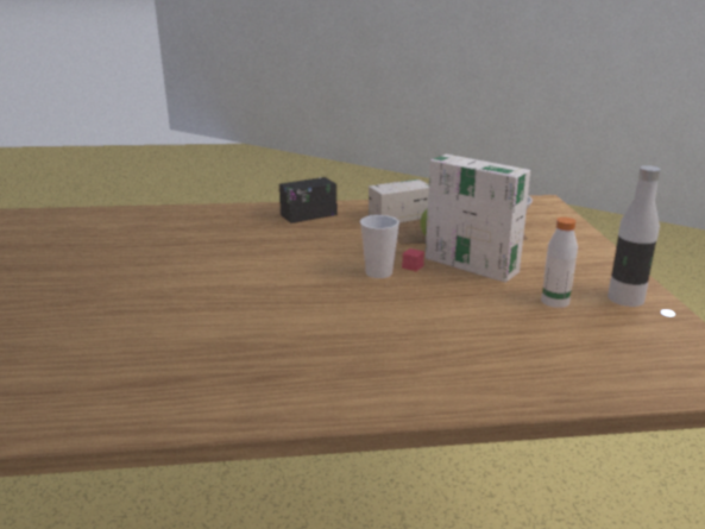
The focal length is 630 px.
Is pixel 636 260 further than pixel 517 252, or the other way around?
pixel 517 252

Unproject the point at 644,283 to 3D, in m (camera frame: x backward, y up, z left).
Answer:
(-1.031, -0.032, -0.485)

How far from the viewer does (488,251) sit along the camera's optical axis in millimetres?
1132

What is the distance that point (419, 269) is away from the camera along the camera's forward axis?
1.18 m

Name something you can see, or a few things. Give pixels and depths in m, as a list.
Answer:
- box (477, 215): 1.122 m
- bottle (636, 243): 1.000 m

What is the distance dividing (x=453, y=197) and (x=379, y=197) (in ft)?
0.86

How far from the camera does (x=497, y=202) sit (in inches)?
42.78

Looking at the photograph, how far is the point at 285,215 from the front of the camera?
1.42 meters

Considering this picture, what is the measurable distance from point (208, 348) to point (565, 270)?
1.878 feet

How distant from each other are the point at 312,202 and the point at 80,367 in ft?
2.13

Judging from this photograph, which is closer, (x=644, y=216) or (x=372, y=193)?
(x=644, y=216)

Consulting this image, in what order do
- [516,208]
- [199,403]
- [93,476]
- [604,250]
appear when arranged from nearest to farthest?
1. [199,403]
2. [516,208]
3. [604,250]
4. [93,476]

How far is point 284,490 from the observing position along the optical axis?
1.88m

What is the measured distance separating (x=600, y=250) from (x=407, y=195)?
42.1 centimetres

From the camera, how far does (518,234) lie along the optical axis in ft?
3.68

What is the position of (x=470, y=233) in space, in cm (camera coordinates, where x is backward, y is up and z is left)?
(-114.4, 5.6, -21.4)

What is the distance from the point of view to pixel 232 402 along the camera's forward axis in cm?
82.1

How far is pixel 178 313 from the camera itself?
1.04m
